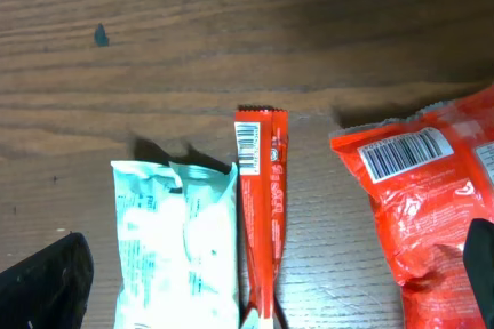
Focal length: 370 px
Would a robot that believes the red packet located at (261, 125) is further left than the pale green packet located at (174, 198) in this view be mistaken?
yes
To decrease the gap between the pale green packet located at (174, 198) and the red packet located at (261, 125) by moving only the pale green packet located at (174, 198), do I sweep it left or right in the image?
right
